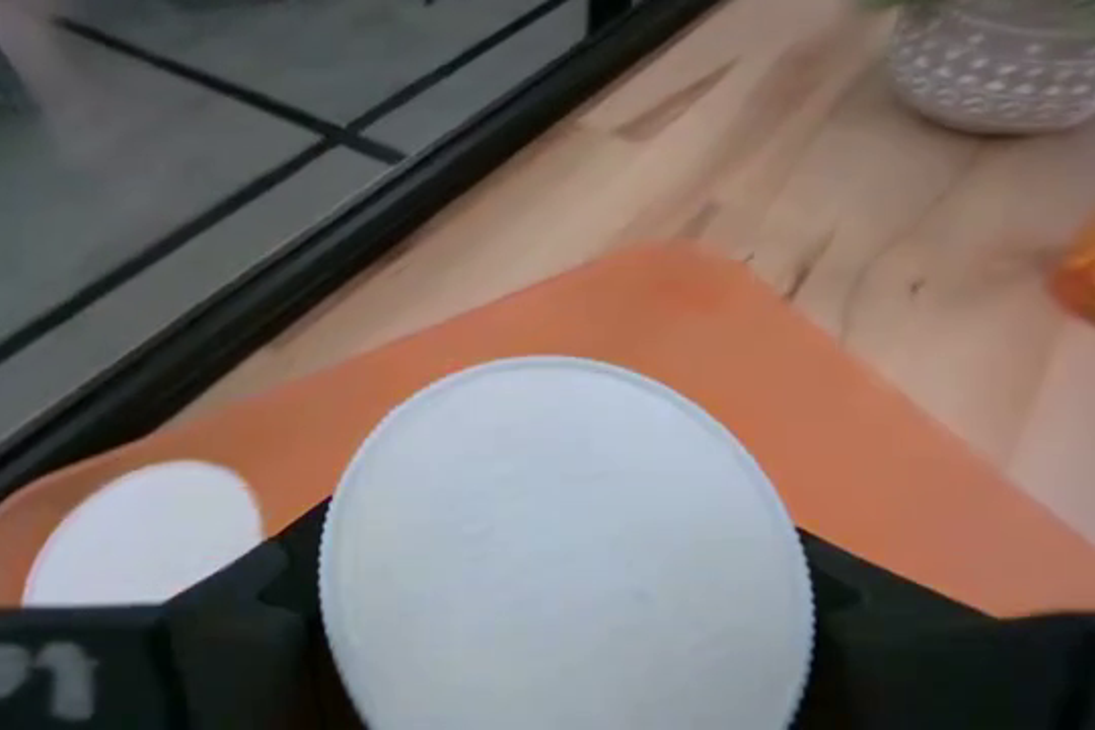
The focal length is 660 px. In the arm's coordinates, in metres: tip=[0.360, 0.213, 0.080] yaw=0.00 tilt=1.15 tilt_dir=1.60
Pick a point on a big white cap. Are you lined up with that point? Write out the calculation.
Big white cap: at (562, 546)
Where the gripper would land, going straight down: (533, 681)
Offset right in the image ≈ 0.002 m
Offset up in the image ≈ -0.034 m, after correcting for the viewing angle (in raw pixels, the point is above the landing spot)
Image right, in the arm's axes = (cos(yaw), sin(yaw)) = (cos(0.00), sin(0.00)) = (1.000, 0.000)
Image up, in the arm's axes = (-sin(yaw), cos(yaw)) = (0.000, 1.000)
Move = offset right × image right + offset up × image up = 0.002 × (1.000, 0.000) + (-0.034) × (0.000, 1.000) = (0.002, -0.034) m
New position = tip + move = (0.360, 0.213) + (0.002, -0.034) = (0.362, 0.179) m
Distance to move = √(0.002² + (-0.034)²) = 0.034 m
Lined up (within 0.02 m)? 0.034 ≥ 0.02, so no
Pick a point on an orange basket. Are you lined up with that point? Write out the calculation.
Orange basket: at (706, 347)
Where the gripper would land, going straight down: (533, 681)
Offset right in the image ≈ 0.046 m
Offset up in the image ≈ 0.053 m
Image right, in the arm's axes = (cos(yaw), sin(yaw)) = (cos(0.00), sin(0.00)) = (1.000, 0.000)
Image up, in the arm's axes = (-sin(yaw), cos(yaw)) = (0.000, 1.000)
Move = offset right × image right + offset up × image up = 0.046 × (1.000, 0.000) + 0.053 × (0.000, 1.000) = (0.046, 0.053) m
New position = tip + move = (0.360, 0.213) + (0.046, 0.053) = (0.406, 0.266) m
Distance to move = √(0.046² + 0.053²) = 0.070 m
Lined up (within 0.02 m)? 0.070 ≥ 0.02, so no
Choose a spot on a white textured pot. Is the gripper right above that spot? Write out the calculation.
White textured pot: at (1008, 59)
Where the gripper would land, going straight down: (533, 681)
Offset right in the image ≈ 0.207 m
Offset up in the image ≈ 0.211 m
Image right, in the arm's axes = (cos(yaw), sin(yaw)) = (cos(0.00), sin(0.00)) = (1.000, 0.000)
Image up, in the arm's axes = (-sin(yaw), cos(yaw)) = (0.000, 1.000)
Move = offset right × image right + offset up × image up = 0.207 × (1.000, 0.000) + 0.211 × (0.000, 1.000) = (0.207, 0.211) m
New position = tip + move = (0.360, 0.213) + (0.207, 0.211) = (0.567, 0.424) m
Distance to move = √(0.207² + 0.211²) = 0.296 m
Lined up (within 0.02 m)? 0.296 ≥ 0.02, so no
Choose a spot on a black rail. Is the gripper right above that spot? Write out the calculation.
Black rail: at (321, 256)
Where the gripper would land, going straight down: (533, 681)
Offset right in the image ≈ -0.075 m
Offset up in the image ≈ 0.161 m
Image right, in the arm's axes = (cos(yaw), sin(yaw)) = (cos(0.00), sin(0.00)) = (1.000, 0.000)
Image up, in the arm's axes = (-sin(yaw), cos(yaw)) = (0.000, 1.000)
Move = offset right × image right + offset up × image up = -0.075 × (1.000, 0.000) + 0.161 × (0.000, 1.000) = (-0.075, 0.161) m
New position = tip + move = (0.360, 0.213) + (-0.075, 0.161) = (0.285, 0.374) m
Distance to move = √((-0.075)² + 0.161²) = 0.178 m
Lined up (within 0.02 m)? 0.178 ≥ 0.02, so no
